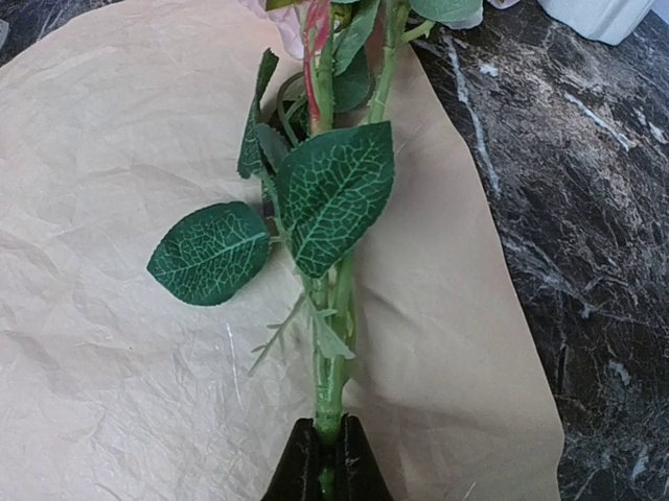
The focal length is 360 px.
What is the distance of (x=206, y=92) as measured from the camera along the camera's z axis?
126 mm

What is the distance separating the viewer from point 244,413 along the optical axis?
0.318 ft

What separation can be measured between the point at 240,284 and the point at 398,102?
0.281 ft

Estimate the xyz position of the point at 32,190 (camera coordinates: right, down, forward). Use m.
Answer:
(-0.125, -0.026, 0.117)

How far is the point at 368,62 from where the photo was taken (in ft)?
0.357

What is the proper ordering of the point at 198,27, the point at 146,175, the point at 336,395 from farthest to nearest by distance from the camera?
the point at 198,27 > the point at 146,175 > the point at 336,395

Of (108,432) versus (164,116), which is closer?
(108,432)

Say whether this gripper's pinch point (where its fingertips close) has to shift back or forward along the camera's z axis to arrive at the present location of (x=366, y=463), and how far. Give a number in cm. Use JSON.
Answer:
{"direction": "back", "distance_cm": 2.6}

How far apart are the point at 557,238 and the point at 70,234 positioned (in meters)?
0.182

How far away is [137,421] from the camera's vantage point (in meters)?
0.095

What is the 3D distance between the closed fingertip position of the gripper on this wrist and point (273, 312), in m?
0.039

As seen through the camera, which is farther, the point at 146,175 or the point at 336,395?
the point at 146,175

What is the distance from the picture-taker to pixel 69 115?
0.413 ft

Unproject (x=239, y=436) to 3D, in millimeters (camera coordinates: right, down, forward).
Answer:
(-25, 55, 95)

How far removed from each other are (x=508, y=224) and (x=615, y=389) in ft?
0.260

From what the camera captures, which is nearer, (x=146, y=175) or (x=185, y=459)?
(x=185, y=459)

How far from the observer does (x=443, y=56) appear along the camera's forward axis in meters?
0.133

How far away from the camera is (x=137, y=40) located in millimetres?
137

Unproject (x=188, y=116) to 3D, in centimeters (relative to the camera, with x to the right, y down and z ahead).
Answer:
(-5.2, -5.1, 12.3)

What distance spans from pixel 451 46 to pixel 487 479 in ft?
0.558

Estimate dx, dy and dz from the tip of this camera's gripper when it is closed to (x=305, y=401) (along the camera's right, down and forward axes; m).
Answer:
(-0.006, -0.008, 0.005)

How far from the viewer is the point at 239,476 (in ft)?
0.302

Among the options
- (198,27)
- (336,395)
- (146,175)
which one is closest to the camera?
(336,395)

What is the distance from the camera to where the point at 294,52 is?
0.127 meters

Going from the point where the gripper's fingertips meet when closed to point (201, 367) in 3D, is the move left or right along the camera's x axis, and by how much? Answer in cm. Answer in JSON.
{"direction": "left", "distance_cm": 3.8}

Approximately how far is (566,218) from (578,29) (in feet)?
0.412
